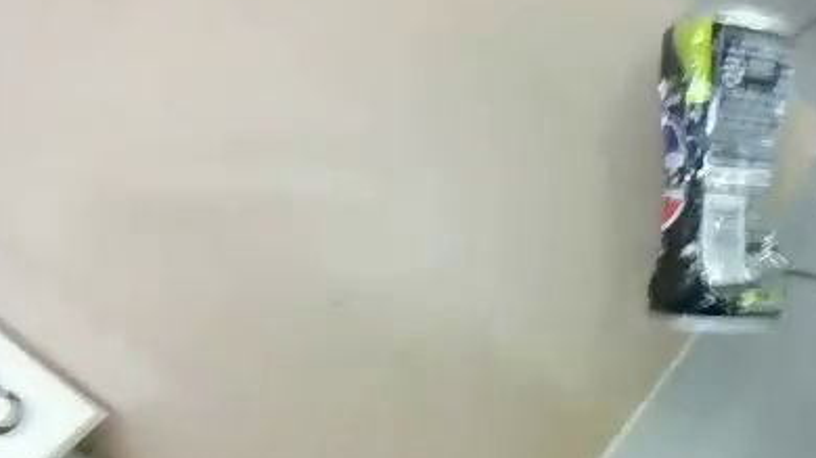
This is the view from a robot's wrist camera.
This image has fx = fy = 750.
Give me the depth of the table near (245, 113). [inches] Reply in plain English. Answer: Relative to the camera, the table near (245, 113) sits at a depth of 11.5in.
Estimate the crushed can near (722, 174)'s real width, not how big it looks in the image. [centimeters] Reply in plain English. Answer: Side to side, the width of the crushed can near (722, 174) is about 3.9cm.
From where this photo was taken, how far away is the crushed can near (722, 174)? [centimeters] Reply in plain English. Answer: From the viewpoint of this photo, the crushed can near (722, 174) is 25.0cm away.
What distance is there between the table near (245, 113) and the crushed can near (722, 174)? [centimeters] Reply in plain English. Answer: The crushed can near (722, 174) lies at a distance from the table near (245, 113) of about 19.0cm.
